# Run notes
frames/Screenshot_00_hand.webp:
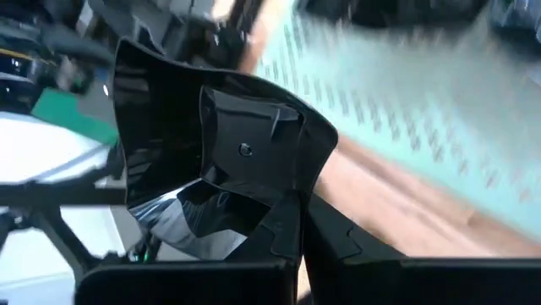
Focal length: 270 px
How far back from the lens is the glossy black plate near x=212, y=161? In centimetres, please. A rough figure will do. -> 14 cm
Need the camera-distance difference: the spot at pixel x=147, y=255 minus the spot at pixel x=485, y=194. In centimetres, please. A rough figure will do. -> 59 cm
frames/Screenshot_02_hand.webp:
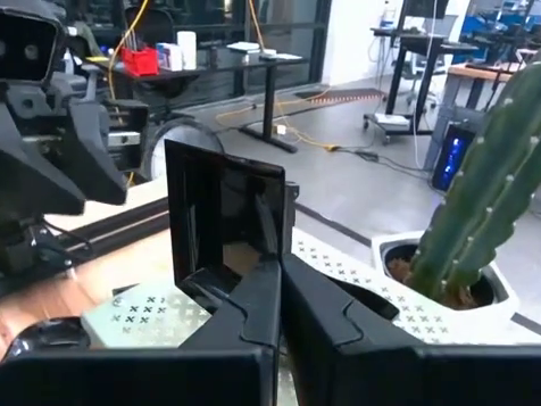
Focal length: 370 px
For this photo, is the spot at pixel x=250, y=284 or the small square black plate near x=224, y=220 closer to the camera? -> the spot at pixel x=250, y=284
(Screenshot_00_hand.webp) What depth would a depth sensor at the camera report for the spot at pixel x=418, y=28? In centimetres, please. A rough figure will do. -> 20 cm
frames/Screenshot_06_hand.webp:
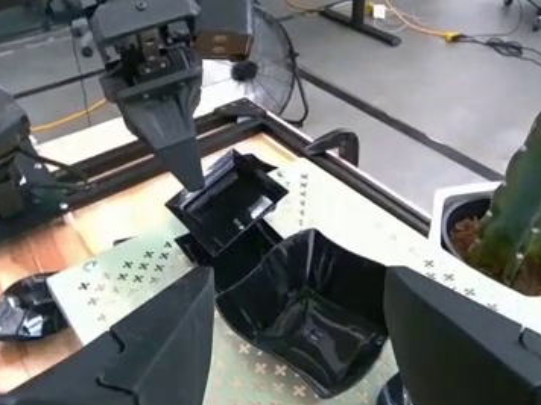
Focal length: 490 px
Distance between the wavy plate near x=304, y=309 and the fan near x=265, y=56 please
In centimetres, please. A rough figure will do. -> 194 cm
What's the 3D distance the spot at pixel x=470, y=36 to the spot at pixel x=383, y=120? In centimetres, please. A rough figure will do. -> 120 cm
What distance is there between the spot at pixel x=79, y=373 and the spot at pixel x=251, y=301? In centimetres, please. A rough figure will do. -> 22 cm
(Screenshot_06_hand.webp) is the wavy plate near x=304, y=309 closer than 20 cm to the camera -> no
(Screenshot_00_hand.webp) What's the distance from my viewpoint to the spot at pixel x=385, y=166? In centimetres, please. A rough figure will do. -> 35 cm
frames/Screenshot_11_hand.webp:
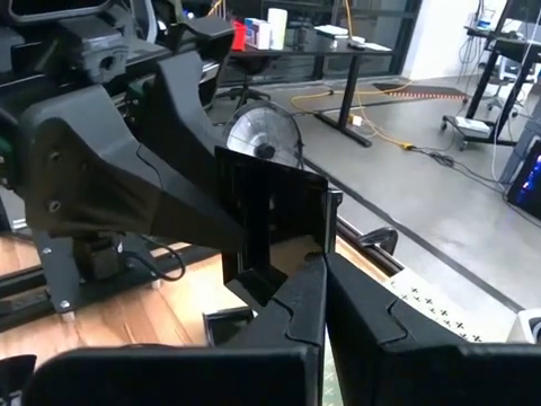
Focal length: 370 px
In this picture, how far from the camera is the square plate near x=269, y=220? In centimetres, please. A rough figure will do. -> 13 cm
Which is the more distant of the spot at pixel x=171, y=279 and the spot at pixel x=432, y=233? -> the spot at pixel x=432, y=233
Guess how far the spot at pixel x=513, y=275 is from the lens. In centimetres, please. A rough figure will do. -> 189 cm
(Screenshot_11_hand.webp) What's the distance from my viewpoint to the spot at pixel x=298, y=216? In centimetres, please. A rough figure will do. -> 12 cm
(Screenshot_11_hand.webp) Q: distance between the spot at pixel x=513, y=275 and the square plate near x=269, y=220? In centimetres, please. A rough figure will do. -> 223 cm
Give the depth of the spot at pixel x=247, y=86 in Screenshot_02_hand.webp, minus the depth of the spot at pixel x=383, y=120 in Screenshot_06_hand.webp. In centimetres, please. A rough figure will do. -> 224 cm
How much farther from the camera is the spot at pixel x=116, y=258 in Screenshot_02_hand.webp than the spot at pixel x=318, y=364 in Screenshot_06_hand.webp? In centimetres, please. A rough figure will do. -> 32 cm
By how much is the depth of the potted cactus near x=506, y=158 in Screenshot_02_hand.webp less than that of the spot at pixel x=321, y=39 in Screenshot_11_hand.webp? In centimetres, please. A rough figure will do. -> 237 cm
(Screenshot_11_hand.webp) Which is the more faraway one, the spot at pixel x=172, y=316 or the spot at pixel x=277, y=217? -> the spot at pixel x=172, y=316
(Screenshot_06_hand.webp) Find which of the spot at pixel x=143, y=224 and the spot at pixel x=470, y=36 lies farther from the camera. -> the spot at pixel x=470, y=36
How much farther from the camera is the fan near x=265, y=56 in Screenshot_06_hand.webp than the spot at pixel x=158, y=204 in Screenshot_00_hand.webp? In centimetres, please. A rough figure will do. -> 196 cm
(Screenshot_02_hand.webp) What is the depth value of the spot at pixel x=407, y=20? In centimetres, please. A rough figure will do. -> 337 cm
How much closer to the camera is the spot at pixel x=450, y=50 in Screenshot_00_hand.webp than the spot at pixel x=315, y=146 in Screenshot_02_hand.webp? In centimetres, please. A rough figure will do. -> 329 cm
